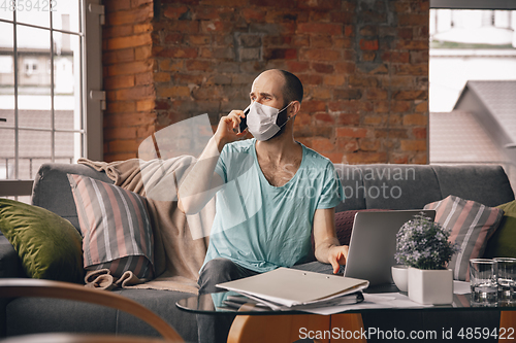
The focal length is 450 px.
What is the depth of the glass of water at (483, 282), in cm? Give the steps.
Edges: (482, 258), (484, 305)
Real span ≈ 11.3 cm
Apparent span = √((484 - 482)² + (305 - 258)²) = 47 px
Distance = focal length × real span / apparent span = 450 × 11.3 / 47 = 108.2 cm
